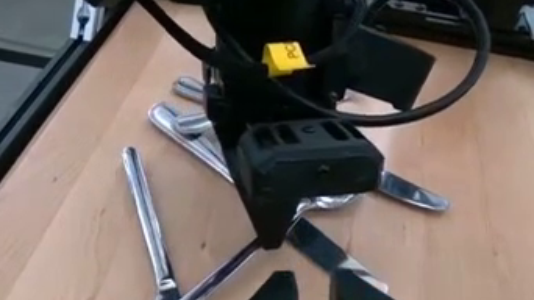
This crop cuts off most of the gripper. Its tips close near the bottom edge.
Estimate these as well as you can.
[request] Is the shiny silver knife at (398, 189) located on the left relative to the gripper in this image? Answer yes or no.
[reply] No.
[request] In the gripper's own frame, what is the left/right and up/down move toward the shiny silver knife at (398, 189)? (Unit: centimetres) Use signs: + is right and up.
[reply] [8.3, -5.5]
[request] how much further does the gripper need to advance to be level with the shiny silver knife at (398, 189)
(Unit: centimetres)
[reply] 24.5
